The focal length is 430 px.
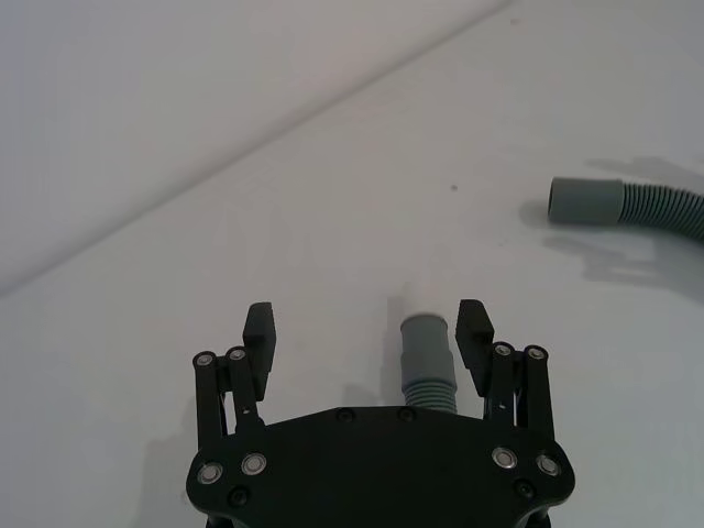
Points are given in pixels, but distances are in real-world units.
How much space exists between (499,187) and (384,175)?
0.082 metres

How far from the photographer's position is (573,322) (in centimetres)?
22.7

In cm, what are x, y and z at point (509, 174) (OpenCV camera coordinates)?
(11.5, -6.6, 31.2)

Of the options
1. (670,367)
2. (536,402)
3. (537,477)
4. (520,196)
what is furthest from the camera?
(520,196)

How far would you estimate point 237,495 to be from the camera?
8.6 cm

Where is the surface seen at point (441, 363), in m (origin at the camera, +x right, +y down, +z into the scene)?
(0.040, 0.043, 0.192)

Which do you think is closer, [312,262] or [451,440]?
[451,440]

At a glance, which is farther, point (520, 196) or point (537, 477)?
point (520, 196)

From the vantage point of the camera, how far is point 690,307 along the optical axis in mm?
232

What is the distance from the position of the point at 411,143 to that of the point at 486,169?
0.063m

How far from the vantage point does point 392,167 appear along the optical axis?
320 millimetres

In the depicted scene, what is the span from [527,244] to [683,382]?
0.343ft

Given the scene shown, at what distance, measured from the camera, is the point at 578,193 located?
10.52 inches

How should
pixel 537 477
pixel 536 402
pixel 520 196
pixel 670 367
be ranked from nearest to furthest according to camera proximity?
1. pixel 537 477
2. pixel 536 402
3. pixel 670 367
4. pixel 520 196

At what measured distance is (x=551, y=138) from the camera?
0.342 meters

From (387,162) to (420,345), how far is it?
0.170 metres

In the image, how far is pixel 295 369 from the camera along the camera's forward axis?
21.4 cm

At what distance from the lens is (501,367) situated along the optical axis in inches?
5.33

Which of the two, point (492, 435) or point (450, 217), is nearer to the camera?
point (492, 435)

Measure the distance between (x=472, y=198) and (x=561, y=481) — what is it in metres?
0.230

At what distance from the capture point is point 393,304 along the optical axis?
238mm

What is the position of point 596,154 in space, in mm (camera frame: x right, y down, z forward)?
(187, -85, 326)

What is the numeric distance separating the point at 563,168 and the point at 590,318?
13.4 cm
